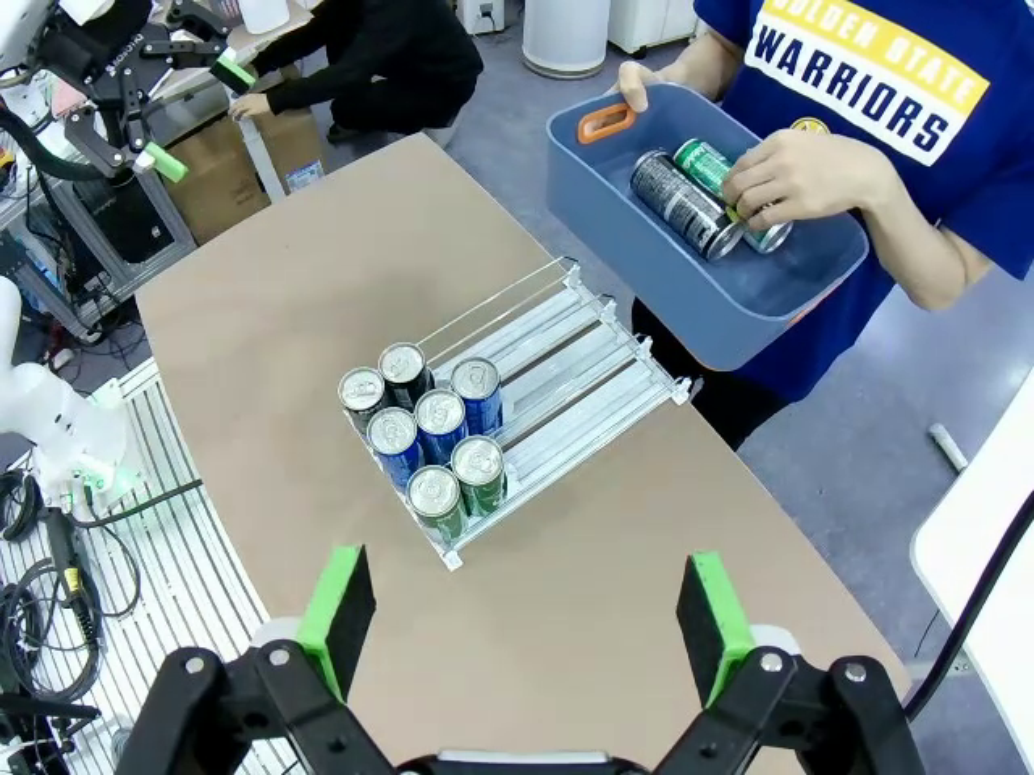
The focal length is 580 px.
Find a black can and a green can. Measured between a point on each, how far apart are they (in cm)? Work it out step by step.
Black can: at (404, 370), depth ≈ 62.9 cm
Green can: at (479, 469), depth ≈ 56.4 cm
Offset in the image plane ≈ 13.2 cm
Depth offset = 62.9 - 56.4 = 6.5 cm
Straight-line distance = sqrt(offset in the image plane^2 + depth offset^2) = sqrt(13.2^2 + 6.5^2) = 14.7 cm
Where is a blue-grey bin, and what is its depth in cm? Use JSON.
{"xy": [727, 307], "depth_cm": 46.0}
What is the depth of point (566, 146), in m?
0.566
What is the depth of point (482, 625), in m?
0.629
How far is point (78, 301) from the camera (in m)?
1.674
